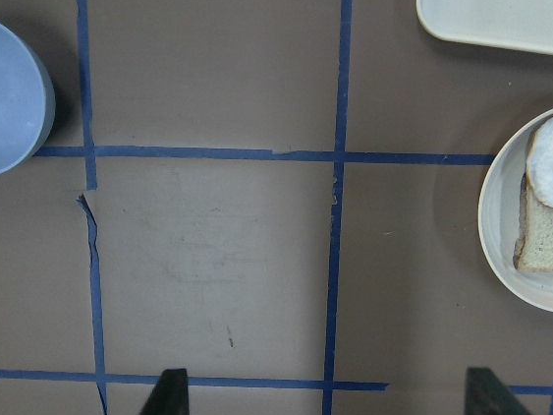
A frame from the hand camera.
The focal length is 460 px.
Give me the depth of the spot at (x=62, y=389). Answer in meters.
approximately 0.483 m
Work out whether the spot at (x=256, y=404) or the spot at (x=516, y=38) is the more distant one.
the spot at (x=256, y=404)
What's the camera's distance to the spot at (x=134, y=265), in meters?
approximately 0.458 m
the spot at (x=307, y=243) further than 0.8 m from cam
no
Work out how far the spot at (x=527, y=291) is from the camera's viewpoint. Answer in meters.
approximately 0.429 m
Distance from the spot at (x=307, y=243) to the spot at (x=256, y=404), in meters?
approximately 0.183 m
